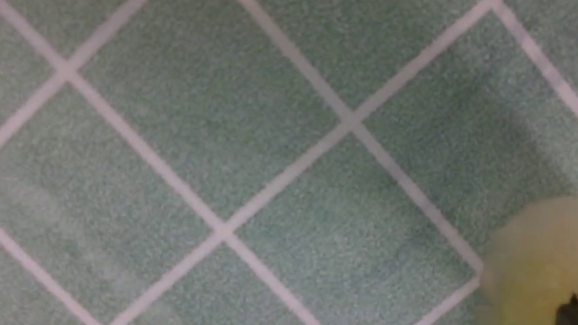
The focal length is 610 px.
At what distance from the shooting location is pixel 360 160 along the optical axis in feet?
0.458

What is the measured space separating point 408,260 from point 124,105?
0.243 feet

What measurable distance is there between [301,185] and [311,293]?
2.7 centimetres

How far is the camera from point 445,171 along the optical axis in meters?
0.138

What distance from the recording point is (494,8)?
0.131m

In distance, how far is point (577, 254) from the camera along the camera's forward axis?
134 mm

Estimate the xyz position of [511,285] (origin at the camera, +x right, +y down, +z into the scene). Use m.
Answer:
(0.052, 0.029, 0.138)

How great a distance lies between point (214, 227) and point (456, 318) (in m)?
0.062

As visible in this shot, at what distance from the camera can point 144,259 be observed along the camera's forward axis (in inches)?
5.86

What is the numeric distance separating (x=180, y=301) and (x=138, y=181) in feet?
0.100

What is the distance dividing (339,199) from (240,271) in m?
0.030

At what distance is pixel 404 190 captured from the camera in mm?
139

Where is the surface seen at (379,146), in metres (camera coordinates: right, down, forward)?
(0.021, -0.004, 0.138)

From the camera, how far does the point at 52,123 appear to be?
5.75 inches

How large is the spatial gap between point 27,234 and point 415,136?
0.308 feet

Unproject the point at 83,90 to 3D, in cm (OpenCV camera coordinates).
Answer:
(-4.6, -1.6, 14.4)

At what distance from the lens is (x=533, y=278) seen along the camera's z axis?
0.136 metres

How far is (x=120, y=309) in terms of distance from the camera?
0.498 feet
